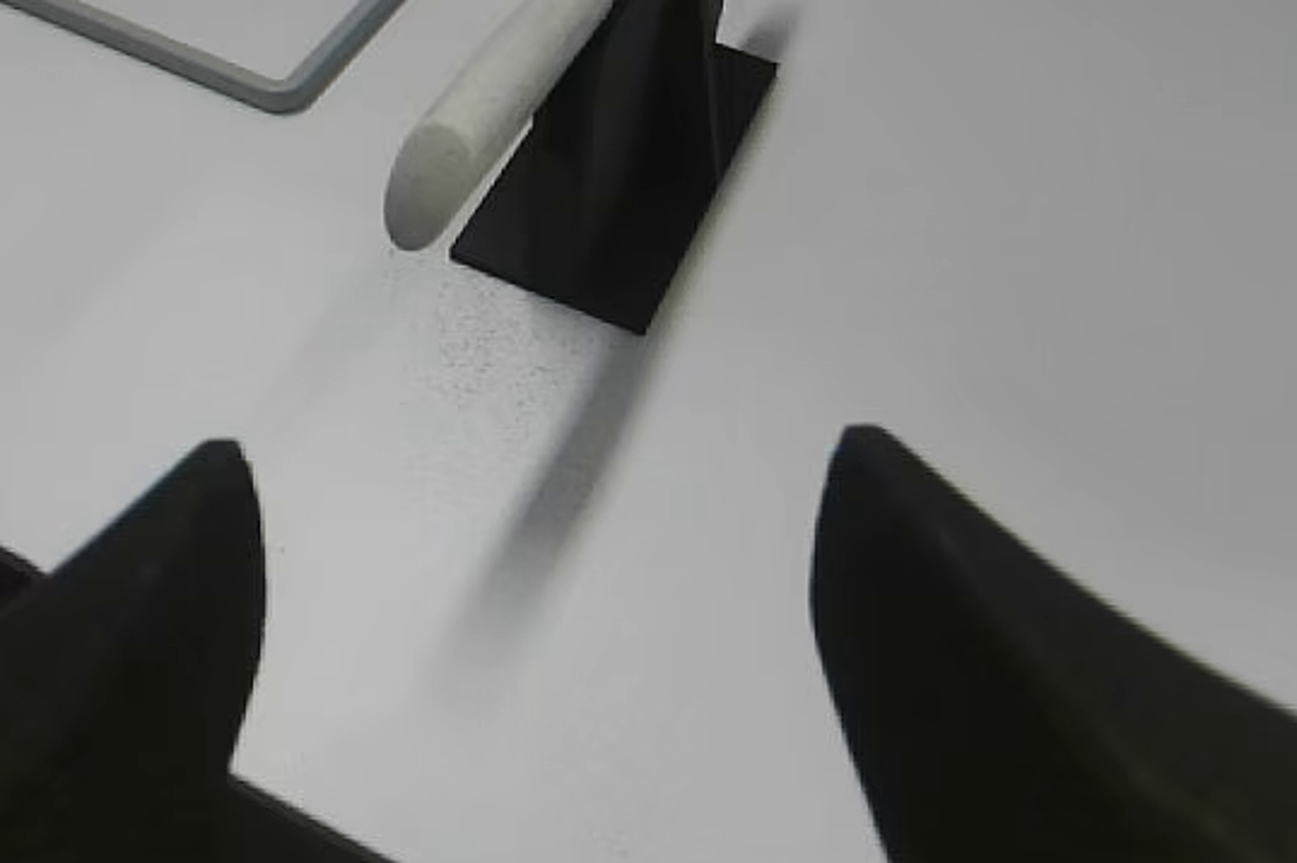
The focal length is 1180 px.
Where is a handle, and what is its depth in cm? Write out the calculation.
Pixel: (471, 124)
Edges: (483, 48), (544, 95)
Size in the image = √((544 − 483)² + (95 − 48)²) = 77 px
Real size ≈ 1.9 cm
Distance from the camera = focal length × real size ÷ size in the image = 1180 × 1.9 ÷ 77 = 29.1 cm
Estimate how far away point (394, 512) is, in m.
0.372
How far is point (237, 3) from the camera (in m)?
0.503
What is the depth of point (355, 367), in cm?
40.3
